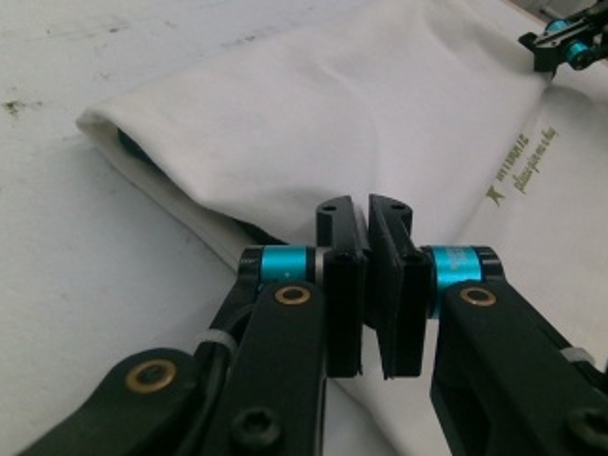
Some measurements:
Distance, point (x=171, y=33) to point (x=451, y=162)?
1) 17 cm
2) 28 cm
3) 10 cm
Answer: 1
For point (x=504, y=348) and point (x=33, y=166), which is farther from the camera?
1) point (x=504, y=348)
2) point (x=33, y=166)
Answer: 2
How much is the distance from point (x=498, y=152) to point (x=33, y=166)?
1) 23 cm
2) 38 cm
3) 14 cm
4) 62 cm
Answer: 1
nearer the camera? point (x=171, y=33) or point (x=147, y=211)
1) point (x=171, y=33)
2) point (x=147, y=211)
Answer: 2
